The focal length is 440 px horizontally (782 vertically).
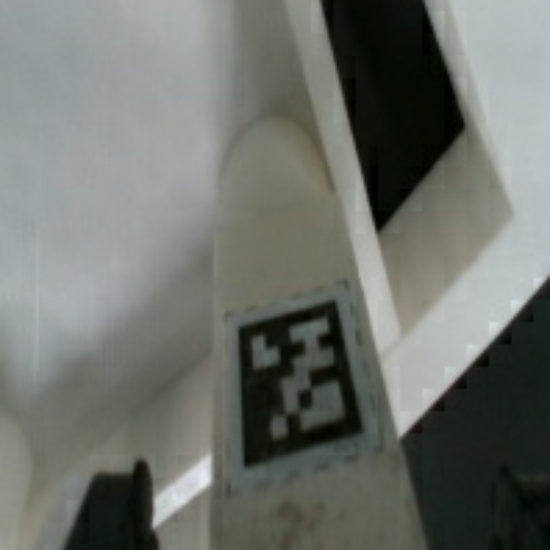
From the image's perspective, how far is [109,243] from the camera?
13.5cm

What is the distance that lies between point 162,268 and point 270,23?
0.180 feet

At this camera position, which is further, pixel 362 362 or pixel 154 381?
pixel 154 381

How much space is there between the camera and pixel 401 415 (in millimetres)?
134

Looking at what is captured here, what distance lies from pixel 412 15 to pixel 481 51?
0.03 meters

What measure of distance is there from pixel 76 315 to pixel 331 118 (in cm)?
8.8

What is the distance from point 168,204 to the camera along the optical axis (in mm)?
133

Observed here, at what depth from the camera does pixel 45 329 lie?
143 mm

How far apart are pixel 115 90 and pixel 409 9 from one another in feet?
0.27

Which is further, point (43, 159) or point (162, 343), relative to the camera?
point (162, 343)

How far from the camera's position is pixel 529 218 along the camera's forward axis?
116 millimetres

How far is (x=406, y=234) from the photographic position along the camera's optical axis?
0.13m

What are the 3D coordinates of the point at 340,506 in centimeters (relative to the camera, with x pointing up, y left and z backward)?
(-2.2, -1.1, -7.3)

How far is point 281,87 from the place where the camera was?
0.12 metres

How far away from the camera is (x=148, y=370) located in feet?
0.50

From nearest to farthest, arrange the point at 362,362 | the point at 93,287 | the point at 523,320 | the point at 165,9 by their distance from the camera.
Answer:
the point at 362,362 < the point at 165,9 < the point at 93,287 < the point at 523,320

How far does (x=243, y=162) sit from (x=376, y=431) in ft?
0.21

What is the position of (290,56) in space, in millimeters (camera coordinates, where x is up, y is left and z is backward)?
(34, -4, -121)

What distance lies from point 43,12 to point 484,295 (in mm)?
124

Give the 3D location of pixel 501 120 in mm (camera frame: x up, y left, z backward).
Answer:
(21, -55, -105)

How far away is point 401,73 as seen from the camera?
0.13 m

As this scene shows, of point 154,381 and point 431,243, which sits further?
point 154,381

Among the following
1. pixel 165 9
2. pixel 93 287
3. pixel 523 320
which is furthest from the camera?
pixel 523 320
